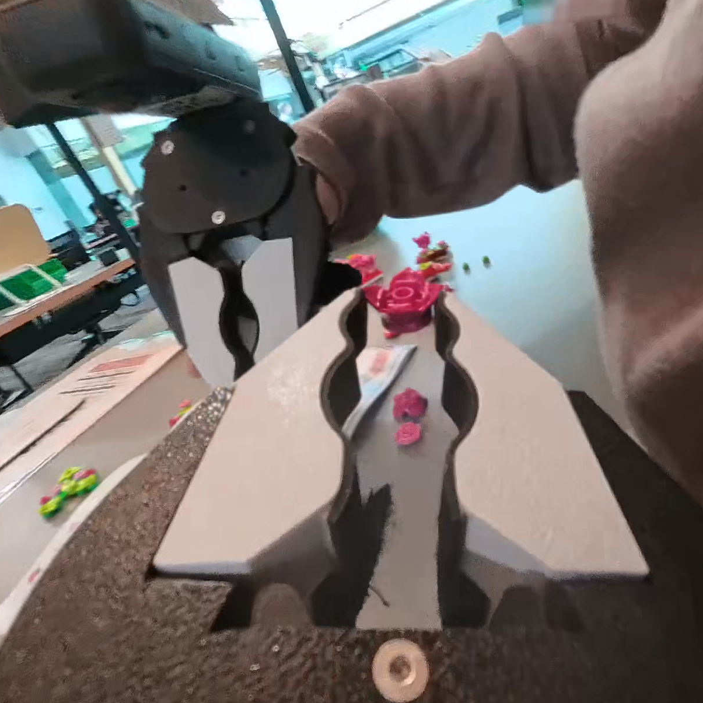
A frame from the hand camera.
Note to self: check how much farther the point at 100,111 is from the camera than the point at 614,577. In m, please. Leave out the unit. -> 0.112
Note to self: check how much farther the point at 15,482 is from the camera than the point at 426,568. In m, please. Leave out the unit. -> 0.251
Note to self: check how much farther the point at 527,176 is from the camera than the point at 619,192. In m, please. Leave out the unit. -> 0.180
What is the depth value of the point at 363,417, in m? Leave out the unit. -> 0.302
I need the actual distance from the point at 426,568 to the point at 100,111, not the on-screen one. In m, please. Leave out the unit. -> 0.208
